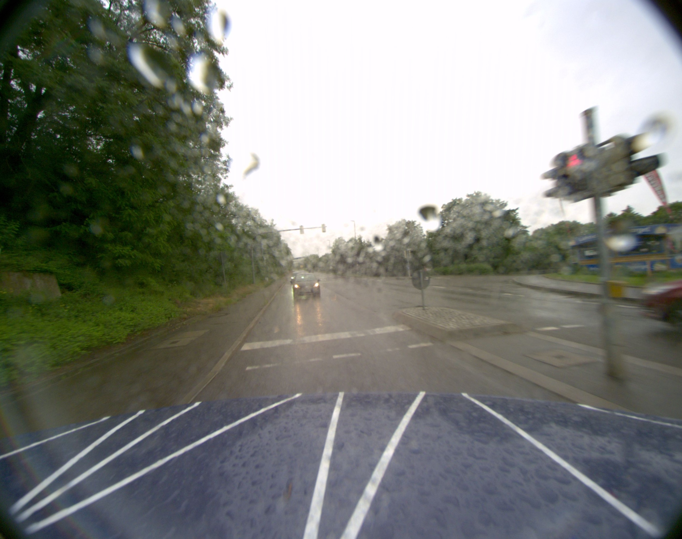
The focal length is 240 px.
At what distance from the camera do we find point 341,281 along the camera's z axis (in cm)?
2893

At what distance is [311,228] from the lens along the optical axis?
26.4m

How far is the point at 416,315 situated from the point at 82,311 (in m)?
9.07

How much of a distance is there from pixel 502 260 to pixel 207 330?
38.5 meters

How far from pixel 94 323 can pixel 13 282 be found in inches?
88.5

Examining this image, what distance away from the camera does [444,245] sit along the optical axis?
39.9 metres

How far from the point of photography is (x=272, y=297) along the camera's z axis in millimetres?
15446

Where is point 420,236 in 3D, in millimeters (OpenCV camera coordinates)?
(16714, -7617, 51569)

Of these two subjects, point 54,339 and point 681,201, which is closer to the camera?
point 54,339

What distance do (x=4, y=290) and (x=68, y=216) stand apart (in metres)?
4.81

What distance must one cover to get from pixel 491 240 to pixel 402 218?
24380mm

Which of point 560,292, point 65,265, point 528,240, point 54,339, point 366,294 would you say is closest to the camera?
point 54,339

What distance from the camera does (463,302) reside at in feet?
33.2

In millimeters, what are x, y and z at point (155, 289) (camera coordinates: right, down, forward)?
(-7270, 684, 9340)

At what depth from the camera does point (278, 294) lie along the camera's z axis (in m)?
18.2

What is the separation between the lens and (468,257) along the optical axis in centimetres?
3919

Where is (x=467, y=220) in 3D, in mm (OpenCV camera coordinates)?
(20052, -8173, 38266)

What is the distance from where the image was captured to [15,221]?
26.4 ft

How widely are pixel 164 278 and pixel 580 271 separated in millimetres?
26007

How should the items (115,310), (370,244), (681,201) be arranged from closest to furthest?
1. (115,310)
2. (370,244)
3. (681,201)

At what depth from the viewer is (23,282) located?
601 centimetres

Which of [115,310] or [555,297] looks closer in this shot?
[115,310]

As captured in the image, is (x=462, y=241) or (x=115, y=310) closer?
(x=115, y=310)
